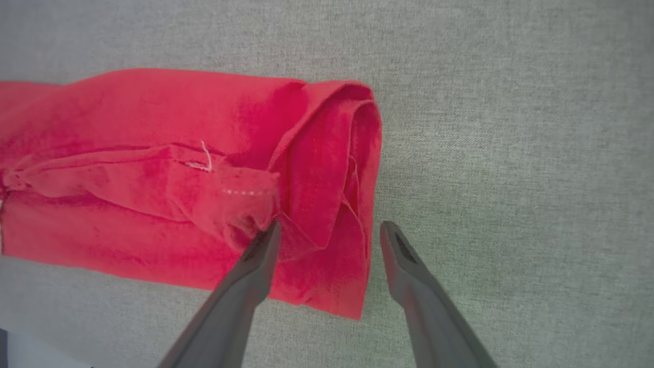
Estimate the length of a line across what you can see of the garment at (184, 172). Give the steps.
True span ≈ 12.3 cm
Opposite edges: (175, 283), (194, 71)
Span in the image = sqrt((194 - 175)^2 + (283 - 71)^2) = 213 px
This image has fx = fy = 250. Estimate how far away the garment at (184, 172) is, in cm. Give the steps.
Distance = focal length * true span / span in the image = 250 * 12.3 / 213 = 14.4 cm
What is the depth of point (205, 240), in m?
0.139
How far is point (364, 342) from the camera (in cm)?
13.7
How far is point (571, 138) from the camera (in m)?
0.116
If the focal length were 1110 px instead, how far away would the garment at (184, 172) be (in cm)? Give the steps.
Distance = focal length * true span / span in the image = 1110 * 12.3 / 213 = 64.1 cm
